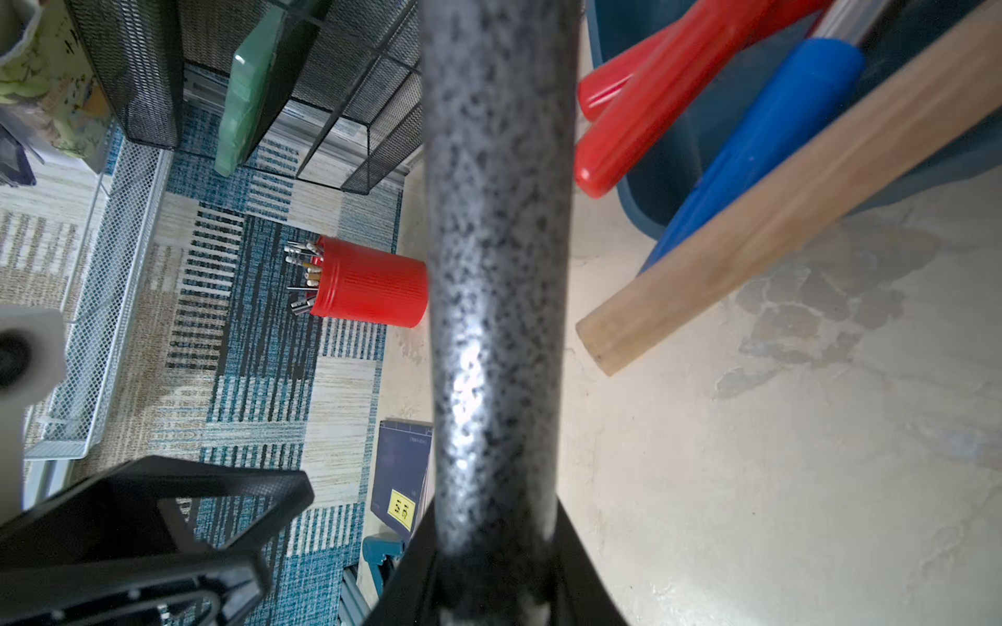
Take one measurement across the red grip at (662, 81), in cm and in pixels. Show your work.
Real size: about 2.5 cm
Edge pixels: (642, 63), (688, 105)
Apparent size = sqrt((688 - 642)^2 + (105 - 63)^2) = 62 px
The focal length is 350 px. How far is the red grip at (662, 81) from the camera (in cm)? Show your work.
Distance from the camera = focal length * real size / apparent size = 350 * 2.5 / 62 = 14.1 cm
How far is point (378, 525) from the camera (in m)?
0.551
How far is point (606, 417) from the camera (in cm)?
28.0
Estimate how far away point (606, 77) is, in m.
0.200
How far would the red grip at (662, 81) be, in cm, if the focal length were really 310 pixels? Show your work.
Distance from the camera = focal length * real size / apparent size = 310 * 2.5 / 62 = 12.5 cm
